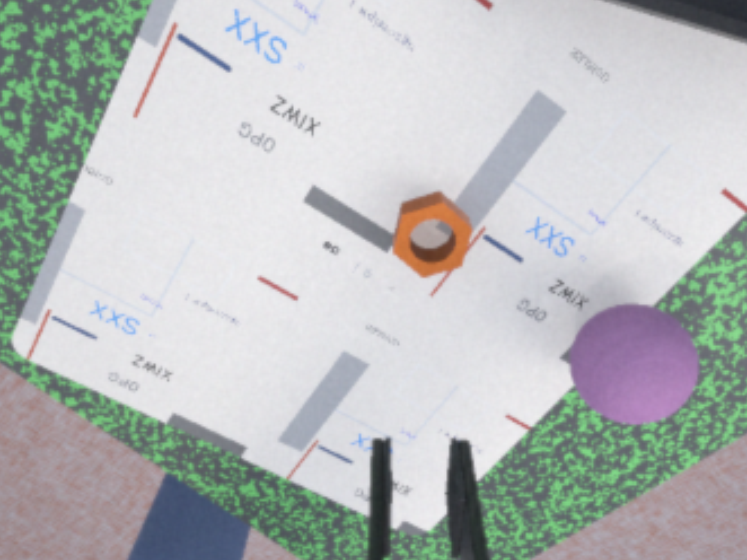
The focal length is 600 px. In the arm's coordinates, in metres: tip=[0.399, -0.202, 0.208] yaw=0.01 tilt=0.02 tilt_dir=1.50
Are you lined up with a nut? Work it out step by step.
Nut: at (438, 254)
Spot straight below the gripper: (405, 254)
Error right in the image ≈ 0.015 m
Error up in the image ≈ -0.003 m
Image right, in the arm's axes = (cos(yaw), sin(yaw)) = (cos(0.01), sin(0.01)) = (1.000, 0.010)
Image up, in the arm's axes = (-sin(yaw), cos(yaw)) = (-0.010, 1.000)
Move = error right × image right + error up × image up = 0.015 × (1.000, 0.010) + (-0.003) × (-0.010, 1.000) = (0.015, -0.003) m
Target = tip + move = (0.399, -0.202) + (0.015, -0.003) = (0.414, -0.205) m
Distance to move = √(0.015² + (-0.003)²) = 0.015 m
Lined up (within 0.02 m)? 0.015 < 0.02, so yes
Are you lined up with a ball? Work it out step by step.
Ball: at (633, 364)
Spot straight below the gripper: (405, 254)
Error right in the image ≈ 0.098 m
Error up in the image ≈ -0.035 m
Image right, in the arm's axes = (cos(yaw), sin(yaw)) = (cos(0.01), sin(0.01)) = (1.000, 0.010)
Image up, in the arm's axes = (-sin(yaw), cos(yaw)) = (-0.010, 1.000)
Move = error right × image right + error up × image up = 0.098 × (1.000, 0.010) + (-0.035) × (-0.010, 1.000) = (0.098, -0.034) m
Target = tip + move = (0.399, -0.202) + (0.098, -0.034) = (0.497, -0.236) m
Distance to move = √(0.098² + (-0.034)²) = 0.104 m
Lined up (within 0.02 m)? 0.104 ≥ 0.02, so no
